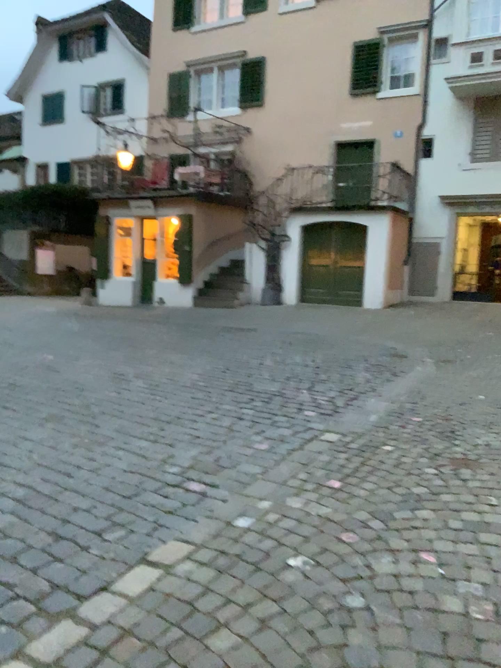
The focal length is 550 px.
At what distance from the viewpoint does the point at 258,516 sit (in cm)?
266

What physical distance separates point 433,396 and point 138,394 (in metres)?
2.62

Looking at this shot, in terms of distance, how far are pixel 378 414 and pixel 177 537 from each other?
7.76 ft

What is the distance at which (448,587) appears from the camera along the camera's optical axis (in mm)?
2064

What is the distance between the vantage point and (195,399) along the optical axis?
4.80 m

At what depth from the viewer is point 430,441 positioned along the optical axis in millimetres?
3746

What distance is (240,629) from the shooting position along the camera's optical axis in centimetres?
187

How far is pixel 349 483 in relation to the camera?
3.05 m

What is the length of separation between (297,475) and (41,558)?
1.44 metres

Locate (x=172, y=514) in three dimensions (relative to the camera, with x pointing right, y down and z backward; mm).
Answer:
(-376, 912, -2695)

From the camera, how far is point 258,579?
2.14 m

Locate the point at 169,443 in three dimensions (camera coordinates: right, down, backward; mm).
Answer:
(-536, 785, -3717)

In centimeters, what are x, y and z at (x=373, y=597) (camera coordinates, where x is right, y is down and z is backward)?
(45, 98, -201)

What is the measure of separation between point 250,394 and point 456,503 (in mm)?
2476

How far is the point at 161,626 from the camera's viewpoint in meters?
1.89

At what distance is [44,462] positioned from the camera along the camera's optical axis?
333 centimetres

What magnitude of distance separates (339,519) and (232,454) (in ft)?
3.50
